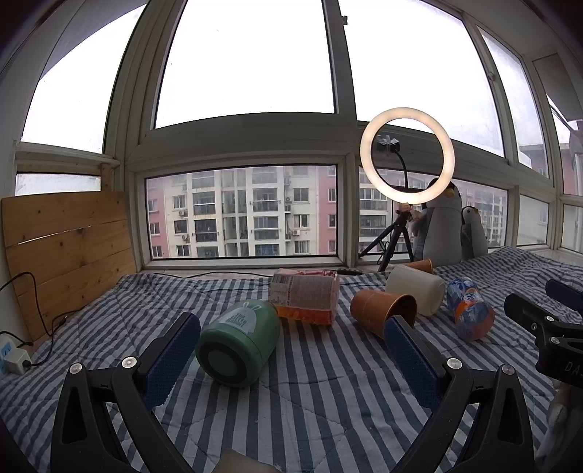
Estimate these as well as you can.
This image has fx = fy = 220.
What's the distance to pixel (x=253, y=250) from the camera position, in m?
0.703
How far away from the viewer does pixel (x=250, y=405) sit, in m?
0.178
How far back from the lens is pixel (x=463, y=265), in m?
0.532
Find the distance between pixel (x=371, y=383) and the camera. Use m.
0.202
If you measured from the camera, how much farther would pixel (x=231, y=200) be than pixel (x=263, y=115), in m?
0.115
